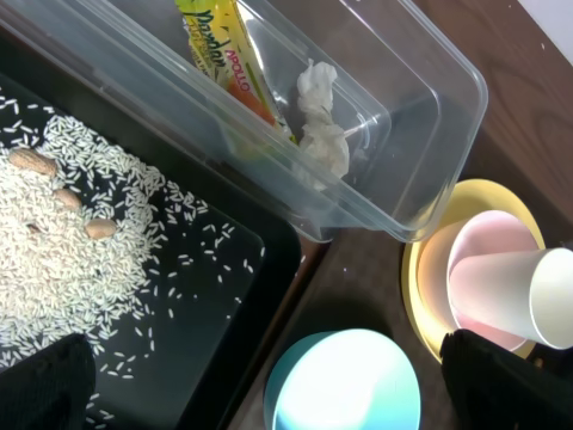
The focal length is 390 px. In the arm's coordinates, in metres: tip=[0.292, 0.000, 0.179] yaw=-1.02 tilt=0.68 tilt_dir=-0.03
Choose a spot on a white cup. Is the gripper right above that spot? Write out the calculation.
White cup: at (521, 292)
Where the gripper would land: (154, 288)
Gap right in the picture: about 0.247 m
Gap up in the picture: about -0.003 m
Picture right, in the arm's axes = (cos(yaw), sin(yaw)) = (cos(-1.02), sin(-1.02)) = (0.523, -0.852)
Picture up, in the arm's axes = (-sin(yaw), cos(yaw)) = (0.852, 0.523)
Move = gap right * picture right + gap up * picture up = 0.247 * (0.523, -0.852) + (-0.003) * (0.852, 0.523) = (0.127, -0.212) m
New position = tip + move = (0.292, 0.000) + (0.127, -0.212) = (0.419, -0.212) m
Length of the move = sqrt(0.127^2 + (-0.212)^2) = 0.247 m
Lined up (within 0.02 m)? 0.247 >= 0.02, so no
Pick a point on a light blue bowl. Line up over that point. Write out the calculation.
Light blue bowl: at (343, 386)
Where the gripper would land: (154, 288)
Gap right in the picture: about 0.146 m
Gap up in the picture: about -0.079 m
Picture right, in the arm's axes = (cos(yaw), sin(yaw)) = (cos(-1.02), sin(-1.02)) = (0.523, -0.852)
Picture up, in the arm's axes = (-sin(yaw), cos(yaw)) = (0.852, 0.523)
Move = gap right * picture right + gap up * picture up = 0.146 * (0.523, -0.852) + (-0.079) * (0.852, 0.523) = (0.009, -0.166) m
New position = tip + move = (0.292, 0.000) + (0.009, -0.166) = (0.301, -0.166) m
Length of the move = sqrt(0.009^2 + (-0.166)^2) = 0.166 m
Lined up before moving (within 0.02 m)? 0.166 >= 0.02, so no
